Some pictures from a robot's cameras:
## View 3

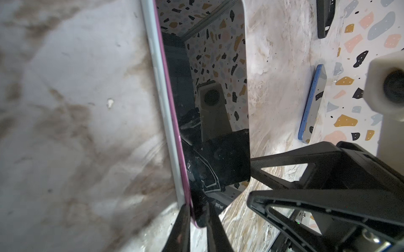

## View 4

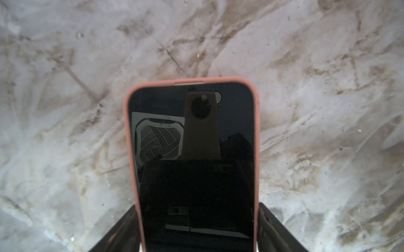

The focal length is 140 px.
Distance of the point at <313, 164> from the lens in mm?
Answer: 94
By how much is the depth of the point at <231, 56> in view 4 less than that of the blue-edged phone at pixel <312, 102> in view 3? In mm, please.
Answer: 198
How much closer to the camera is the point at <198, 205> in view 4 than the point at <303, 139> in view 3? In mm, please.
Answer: 203
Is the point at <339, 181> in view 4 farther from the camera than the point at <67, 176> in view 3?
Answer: yep
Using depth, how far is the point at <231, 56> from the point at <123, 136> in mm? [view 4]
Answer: 81
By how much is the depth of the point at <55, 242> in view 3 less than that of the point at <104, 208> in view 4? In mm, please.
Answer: 34
